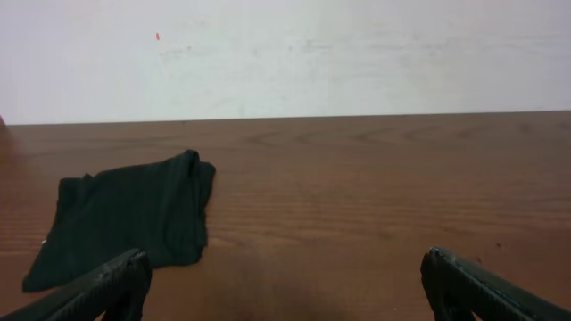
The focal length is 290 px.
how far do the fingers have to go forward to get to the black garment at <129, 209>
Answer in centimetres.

21 cm

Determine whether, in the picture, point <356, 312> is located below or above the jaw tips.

below

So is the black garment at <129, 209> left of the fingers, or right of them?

left

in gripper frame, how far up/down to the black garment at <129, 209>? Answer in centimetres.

down 13 cm

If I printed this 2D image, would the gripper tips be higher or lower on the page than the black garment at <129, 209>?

lower

